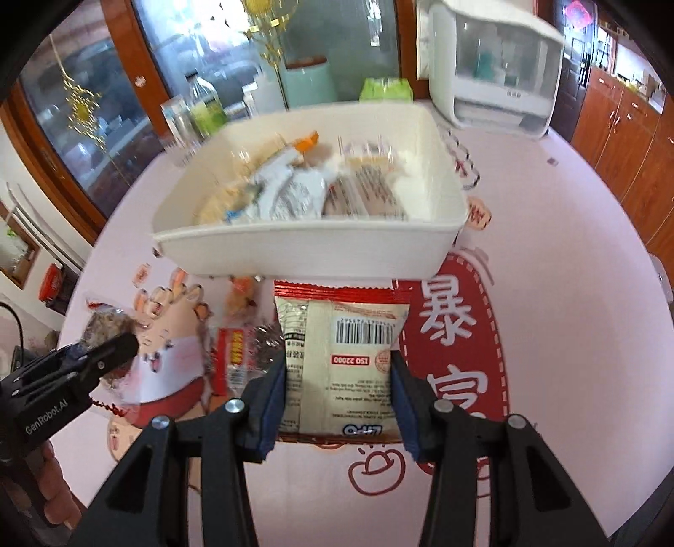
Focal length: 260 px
<question>Identify the one closer to the camera: the surface at column 389, row 188 or the surface at column 283, row 160.</question>
<answer>The surface at column 389, row 188, by the look of it.</answer>
<question>How much is the distance from the surface at column 362, row 104 to the surface at column 234, row 479?</question>
<answer>386 mm</answer>
<question>Estimate the distance between the camera and the surface at column 234, row 479.</question>
<answer>Its depth is about 45 mm.</answer>
